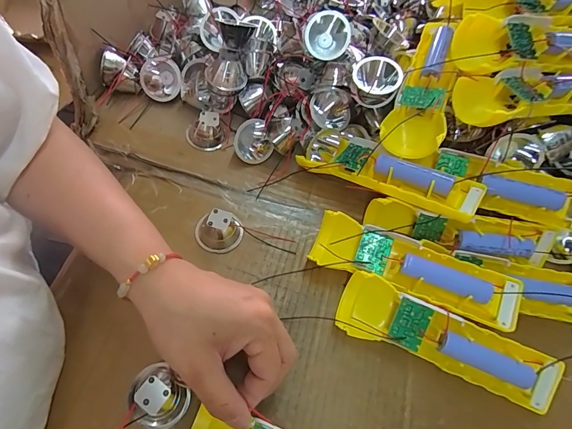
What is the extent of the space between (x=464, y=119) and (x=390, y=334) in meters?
0.185

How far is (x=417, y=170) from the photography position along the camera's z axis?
31.2 cm

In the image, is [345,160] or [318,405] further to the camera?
[345,160]

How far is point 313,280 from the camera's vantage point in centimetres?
32.1

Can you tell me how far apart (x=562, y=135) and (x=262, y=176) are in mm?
262

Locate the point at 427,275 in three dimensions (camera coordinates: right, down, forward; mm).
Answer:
(108, 47, 289)

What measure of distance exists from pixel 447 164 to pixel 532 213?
3.04 inches

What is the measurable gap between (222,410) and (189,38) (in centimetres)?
35.6

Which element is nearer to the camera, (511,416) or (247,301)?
(247,301)

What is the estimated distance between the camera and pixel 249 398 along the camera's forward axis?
0.741ft

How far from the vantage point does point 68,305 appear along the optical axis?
272 mm

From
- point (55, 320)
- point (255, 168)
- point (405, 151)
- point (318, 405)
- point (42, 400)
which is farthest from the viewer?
point (255, 168)

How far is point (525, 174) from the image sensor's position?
31.5cm

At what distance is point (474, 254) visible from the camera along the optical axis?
310 mm

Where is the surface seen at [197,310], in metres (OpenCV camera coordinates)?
(-0.053, 0.057, 0.207)

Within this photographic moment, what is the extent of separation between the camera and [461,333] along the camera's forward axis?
277 millimetres

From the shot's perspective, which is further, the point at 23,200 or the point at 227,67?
the point at 227,67

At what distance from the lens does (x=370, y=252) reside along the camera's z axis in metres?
0.305

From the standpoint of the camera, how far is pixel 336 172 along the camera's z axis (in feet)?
1.124

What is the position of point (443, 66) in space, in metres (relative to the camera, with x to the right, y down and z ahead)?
(0.134, -0.127, 0.323)

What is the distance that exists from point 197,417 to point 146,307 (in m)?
0.090

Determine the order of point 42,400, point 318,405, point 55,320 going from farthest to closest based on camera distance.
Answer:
point 318,405 > point 55,320 > point 42,400

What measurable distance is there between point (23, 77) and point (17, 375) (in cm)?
18.8
